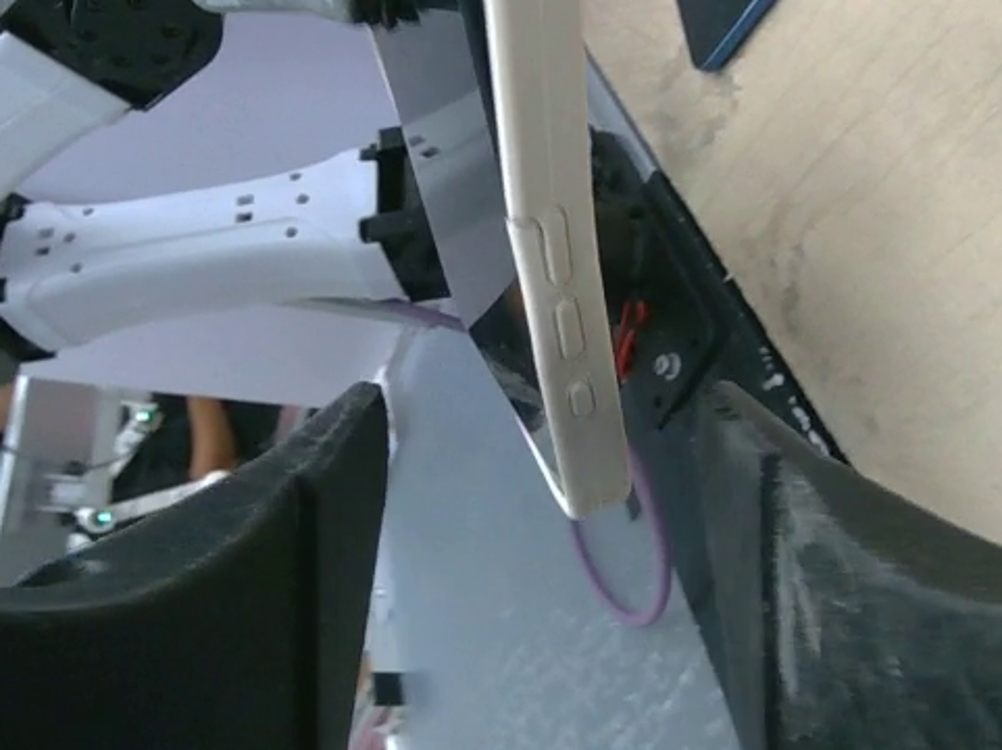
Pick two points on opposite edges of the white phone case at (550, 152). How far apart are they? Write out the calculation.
Physical span: about 1.1 cm
Edges: (501, 157), (589, 149)
Span in pixels = sqrt((589 - 501)^2 + (157 - 149)^2) = 88 px
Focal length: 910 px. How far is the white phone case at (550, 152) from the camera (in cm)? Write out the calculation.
Depth = focal length * physical span / span in pixels = 910 * 1.1 / 88 = 11.4 cm
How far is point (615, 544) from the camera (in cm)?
48.8
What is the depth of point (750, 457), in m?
0.110
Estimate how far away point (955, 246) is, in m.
0.317
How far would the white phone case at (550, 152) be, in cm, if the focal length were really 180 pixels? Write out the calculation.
Depth = focal length * physical span / span in pixels = 180 * 1.1 / 88 = 2.3 cm
